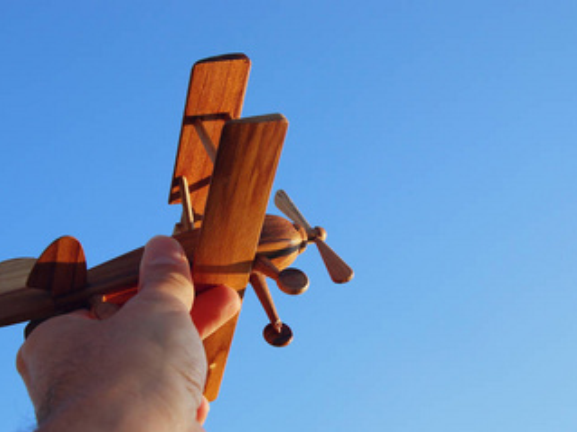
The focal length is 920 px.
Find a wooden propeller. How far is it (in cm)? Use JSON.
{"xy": [315, 237], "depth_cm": 50.2}
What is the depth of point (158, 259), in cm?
42.7
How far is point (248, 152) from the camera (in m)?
0.431
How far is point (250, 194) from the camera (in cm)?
44.1
